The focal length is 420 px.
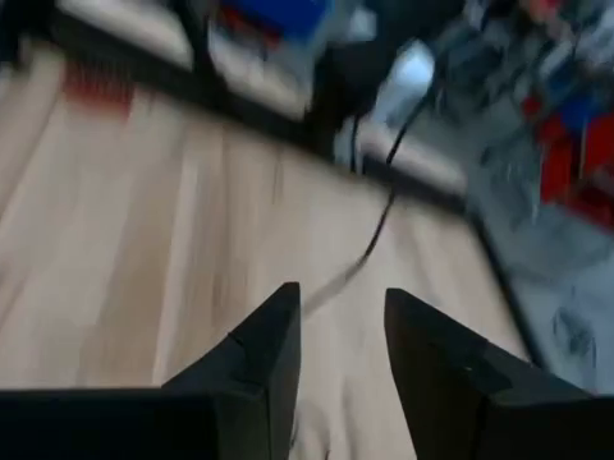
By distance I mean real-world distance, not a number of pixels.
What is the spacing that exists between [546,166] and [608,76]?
69.4 cm

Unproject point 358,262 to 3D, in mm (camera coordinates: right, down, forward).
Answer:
(65, 41, 522)

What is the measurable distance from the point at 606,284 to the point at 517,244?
1.164 metres

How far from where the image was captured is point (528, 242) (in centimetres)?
291.1

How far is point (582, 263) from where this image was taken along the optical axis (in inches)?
128.26

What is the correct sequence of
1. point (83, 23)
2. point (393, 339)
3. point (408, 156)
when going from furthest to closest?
point (408, 156) → point (83, 23) → point (393, 339)

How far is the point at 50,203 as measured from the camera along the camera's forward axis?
1.128 ft

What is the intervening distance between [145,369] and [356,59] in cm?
41.2

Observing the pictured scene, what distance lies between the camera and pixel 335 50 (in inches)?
20.24

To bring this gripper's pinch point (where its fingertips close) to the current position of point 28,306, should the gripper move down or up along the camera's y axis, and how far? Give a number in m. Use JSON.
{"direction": "down", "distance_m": 0.035}

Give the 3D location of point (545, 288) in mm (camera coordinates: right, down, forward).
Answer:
(1519, 371, 2618)

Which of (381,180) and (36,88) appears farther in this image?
(381,180)

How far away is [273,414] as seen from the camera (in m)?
0.064

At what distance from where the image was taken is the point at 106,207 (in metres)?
0.371

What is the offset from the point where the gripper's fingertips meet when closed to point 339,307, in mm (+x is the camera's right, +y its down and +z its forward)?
(26, 67, 348)

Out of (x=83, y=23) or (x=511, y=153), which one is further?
(x=511, y=153)

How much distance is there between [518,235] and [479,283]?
2.519m

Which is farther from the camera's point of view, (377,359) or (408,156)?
(408,156)

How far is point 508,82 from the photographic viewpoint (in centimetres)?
360.5

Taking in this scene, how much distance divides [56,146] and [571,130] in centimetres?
334.7

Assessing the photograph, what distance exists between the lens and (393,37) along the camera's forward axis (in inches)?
19.67

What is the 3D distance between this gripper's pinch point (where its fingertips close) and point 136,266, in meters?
0.291

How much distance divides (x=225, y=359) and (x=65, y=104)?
1.452 feet

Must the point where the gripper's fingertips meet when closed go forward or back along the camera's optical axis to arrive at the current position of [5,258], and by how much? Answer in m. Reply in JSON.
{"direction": "forward", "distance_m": 0.191}

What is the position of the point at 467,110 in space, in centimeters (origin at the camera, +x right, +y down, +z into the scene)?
(150.3, -112.0, 386.7)

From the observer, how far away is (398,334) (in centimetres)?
9.1

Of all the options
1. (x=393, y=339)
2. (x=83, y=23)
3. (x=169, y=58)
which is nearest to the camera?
(x=393, y=339)
